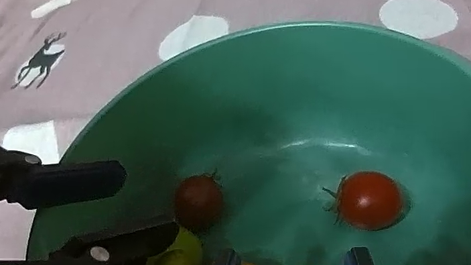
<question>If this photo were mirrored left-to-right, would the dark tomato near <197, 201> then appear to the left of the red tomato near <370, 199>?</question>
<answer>no</answer>
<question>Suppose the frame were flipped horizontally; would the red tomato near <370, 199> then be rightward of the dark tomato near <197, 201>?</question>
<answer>no</answer>
